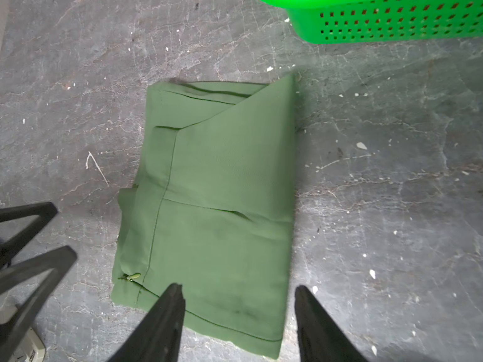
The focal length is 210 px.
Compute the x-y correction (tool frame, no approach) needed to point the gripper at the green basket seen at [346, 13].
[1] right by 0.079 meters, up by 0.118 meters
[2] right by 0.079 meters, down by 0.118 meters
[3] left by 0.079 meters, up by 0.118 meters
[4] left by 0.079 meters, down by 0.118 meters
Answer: 1
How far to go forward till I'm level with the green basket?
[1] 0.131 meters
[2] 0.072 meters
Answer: 1
